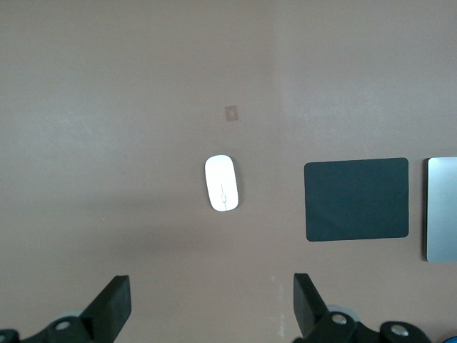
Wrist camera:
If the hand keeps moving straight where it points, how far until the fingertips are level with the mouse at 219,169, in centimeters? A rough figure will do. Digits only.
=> 38
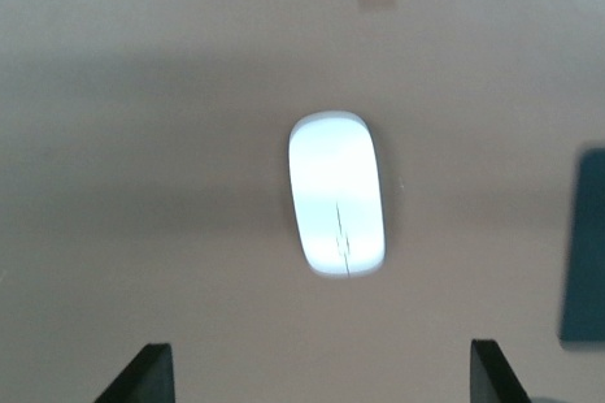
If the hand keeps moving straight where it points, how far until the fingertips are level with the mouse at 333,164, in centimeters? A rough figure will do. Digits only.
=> 17
